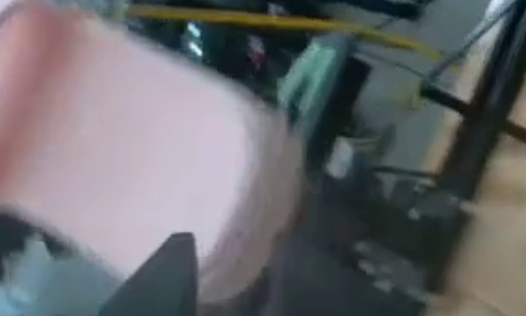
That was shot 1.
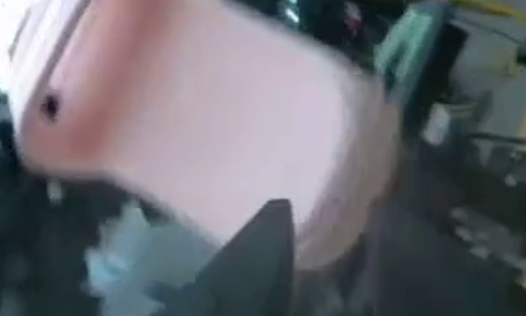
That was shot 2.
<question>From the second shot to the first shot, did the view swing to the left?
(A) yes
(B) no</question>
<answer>B</answer>
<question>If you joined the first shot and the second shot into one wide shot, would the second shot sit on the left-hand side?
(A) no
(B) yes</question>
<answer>B</answer>
